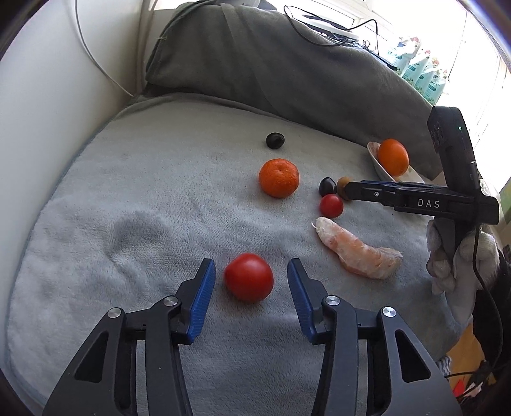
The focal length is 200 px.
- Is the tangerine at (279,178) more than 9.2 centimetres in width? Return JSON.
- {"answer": false}
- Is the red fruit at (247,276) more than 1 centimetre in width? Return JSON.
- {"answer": true}
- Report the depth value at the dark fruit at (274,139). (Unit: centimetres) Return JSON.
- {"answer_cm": 24.9}
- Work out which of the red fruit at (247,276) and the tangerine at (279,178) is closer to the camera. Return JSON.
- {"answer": "red fruit"}
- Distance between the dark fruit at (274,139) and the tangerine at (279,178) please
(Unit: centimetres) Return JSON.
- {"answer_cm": 9.2}
